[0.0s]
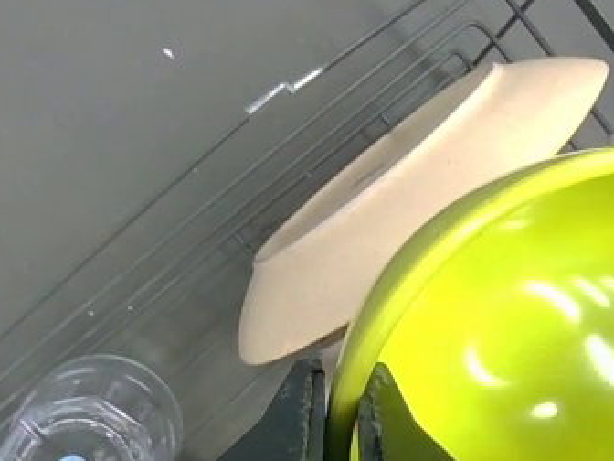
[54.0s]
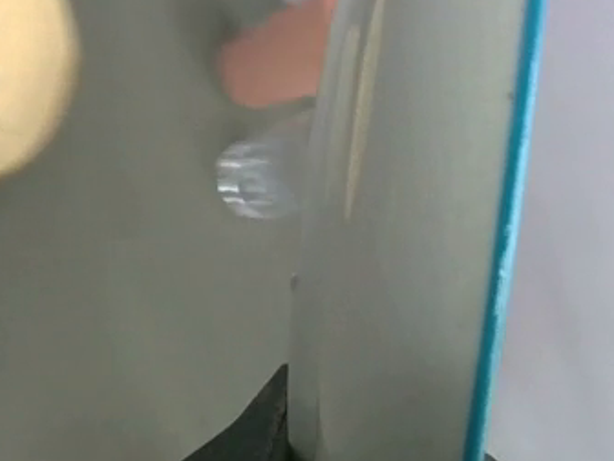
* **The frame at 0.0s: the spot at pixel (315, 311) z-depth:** 248mm
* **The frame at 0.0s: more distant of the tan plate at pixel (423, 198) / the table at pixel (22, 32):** the table
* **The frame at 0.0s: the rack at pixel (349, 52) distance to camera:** 441mm
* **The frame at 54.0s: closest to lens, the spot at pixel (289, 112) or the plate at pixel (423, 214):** the plate at pixel (423, 214)
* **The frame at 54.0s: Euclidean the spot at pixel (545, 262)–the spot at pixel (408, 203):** 731mm
